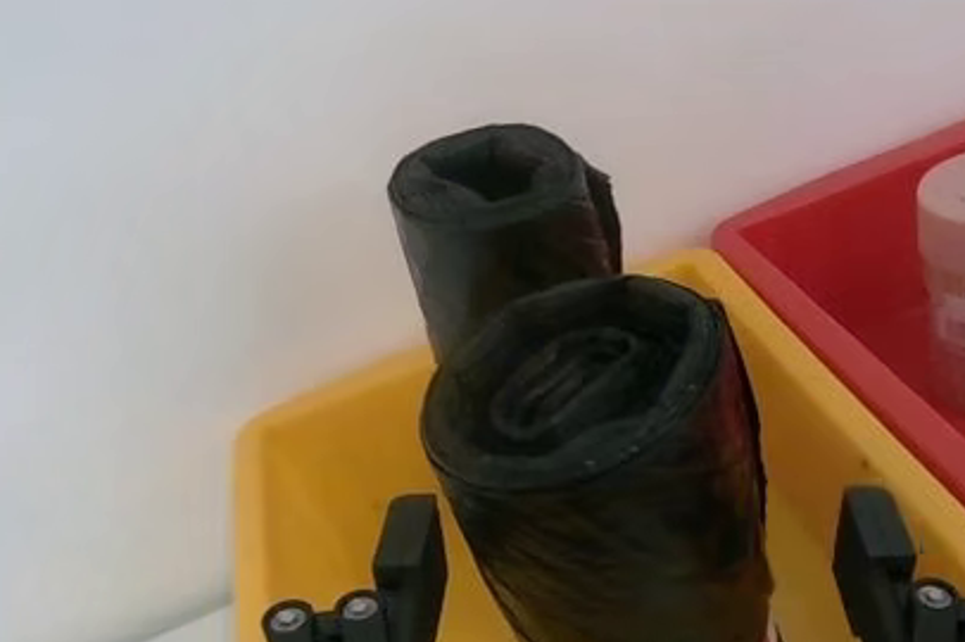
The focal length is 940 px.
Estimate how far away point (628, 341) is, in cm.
13.8
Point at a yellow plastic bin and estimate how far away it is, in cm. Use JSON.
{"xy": [326, 457], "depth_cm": 31.9}
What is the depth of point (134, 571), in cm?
33.0
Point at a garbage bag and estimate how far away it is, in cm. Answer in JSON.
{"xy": [593, 426], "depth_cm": 12.6}
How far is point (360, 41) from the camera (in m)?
0.278
